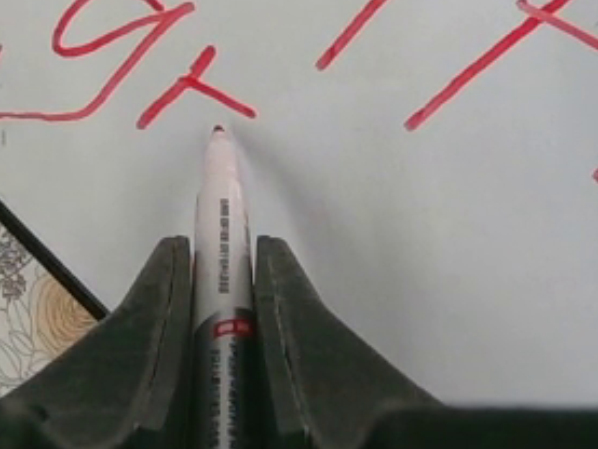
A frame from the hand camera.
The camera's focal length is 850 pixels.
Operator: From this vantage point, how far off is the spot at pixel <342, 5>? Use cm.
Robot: 18.4 centimetres
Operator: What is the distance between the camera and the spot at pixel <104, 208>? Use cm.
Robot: 22.7 centimetres
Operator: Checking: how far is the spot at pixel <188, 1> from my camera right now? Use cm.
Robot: 19.7 centimetres
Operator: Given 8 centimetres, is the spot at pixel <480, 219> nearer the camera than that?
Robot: no
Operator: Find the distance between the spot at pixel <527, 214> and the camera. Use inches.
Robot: 7.3 inches
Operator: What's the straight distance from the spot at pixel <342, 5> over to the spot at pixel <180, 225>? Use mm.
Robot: 73 millimetres
